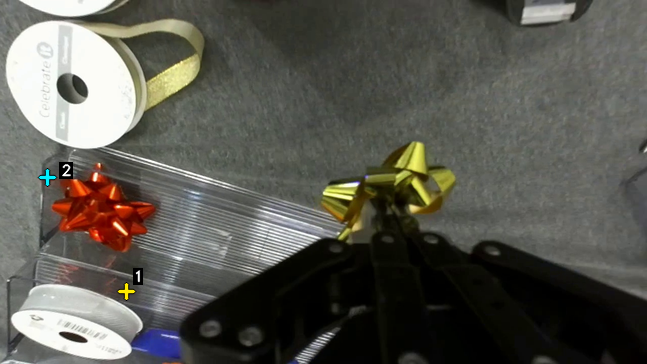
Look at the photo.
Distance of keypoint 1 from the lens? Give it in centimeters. approx. 31.3 cm
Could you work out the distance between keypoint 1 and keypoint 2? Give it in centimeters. approx. 11.1 cm
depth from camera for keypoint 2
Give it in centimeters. approx. 28.9 cm
